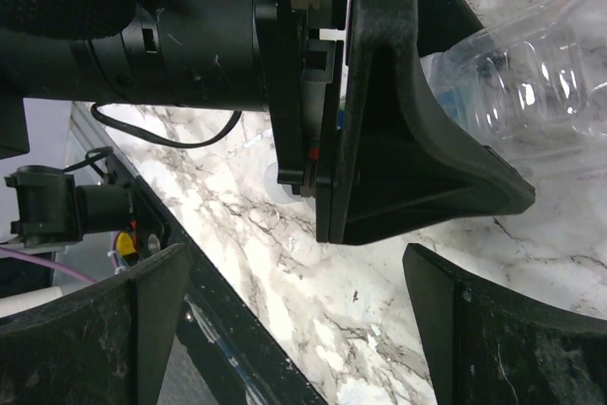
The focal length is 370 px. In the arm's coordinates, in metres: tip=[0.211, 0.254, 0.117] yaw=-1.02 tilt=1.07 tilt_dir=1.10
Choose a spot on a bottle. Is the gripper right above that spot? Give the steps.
Bottle: at (548, 84)
Spot straight below the gripper: (414, 230)
Gap right in the picture ≈ 0.072 m
Gap up in the picture ≈ 0.075 m
Picture right, in the arm's axes = (cos(yaw), sin(yaw)) = (cos(-1.02), sin(-1.02)) = (0.523, -0.852)
Picture up, in the arm's axes = (-sin(yaw), cos(yaw)) = (0.852, 0.523)
Move = gap right × picture right + gap up × picture up = 0.072 × (0.523, -0.852) + 0.075 × (0.852, 0.523) = (0.102, -0.022) m
Goal = tip + move = (0.211, 0.254) + (0.102, -0.022) = (0.313, 0.232) m
Length of the move = √(0.102² + (-0.022)²) = 0.104 m
Lined up (within 0.02 m)? 0.104 ≥ 0.02, so no
